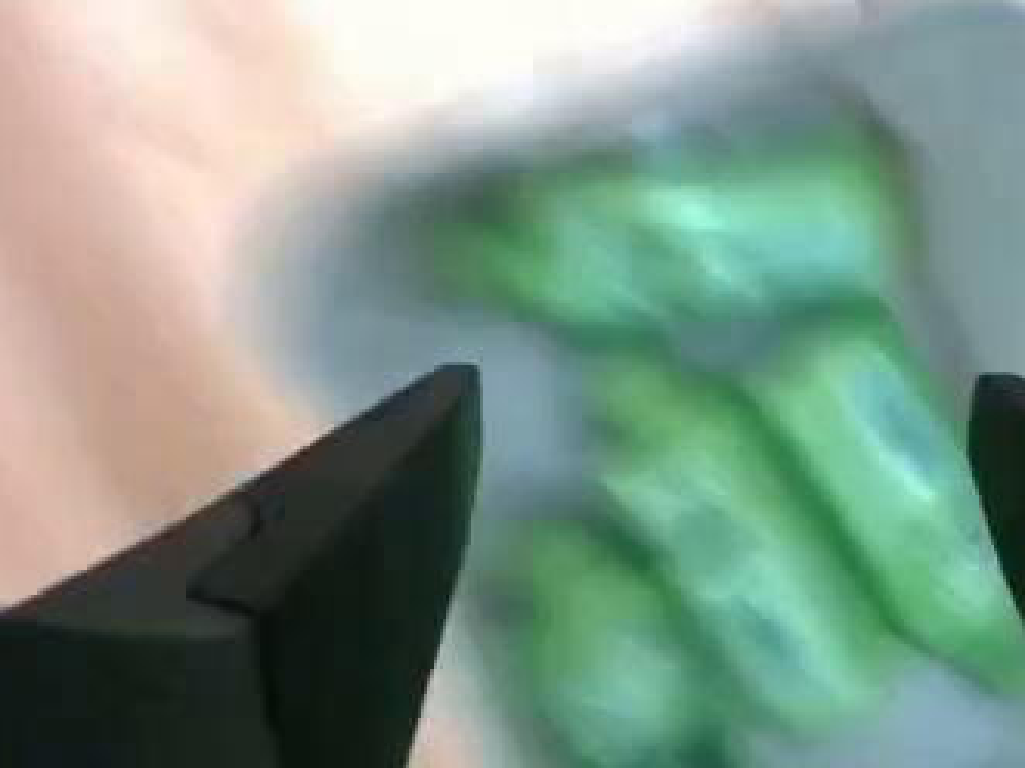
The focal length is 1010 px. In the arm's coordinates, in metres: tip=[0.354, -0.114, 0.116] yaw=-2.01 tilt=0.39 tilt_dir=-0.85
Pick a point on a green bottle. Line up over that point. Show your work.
Green bottle: at (850, 401)
Where the gripper would land: (607, 327)
Error right in the image ≈ 0.051 m
Error up in the image ≈ -0.016 m
Image right, in the arm's axes = (cos(yaw), sin(yaw)) = (cos(-2.01), sin(-2.01)) = (-0.425, -0.905)
Image up, in the arm's axes = (-sin(yaw), cos(yaw)) = (0.905, -0.425)
Move = error right × image right + error up × image up = 0.051 × (-0.425, -0.905) + (-0.016) × (0.905, -0.425) = (-0.036, -0.039) m
Target = tip + move = (0.354, -0.114) + (-0.036, -0.039) = (0.318, -0.153) m
Length of the move = √((-0.036)² + (-0.039)²) = 0.053 m
Lined up before moving (within 0.02 m)? 0.053 ≥ 0.02, so no
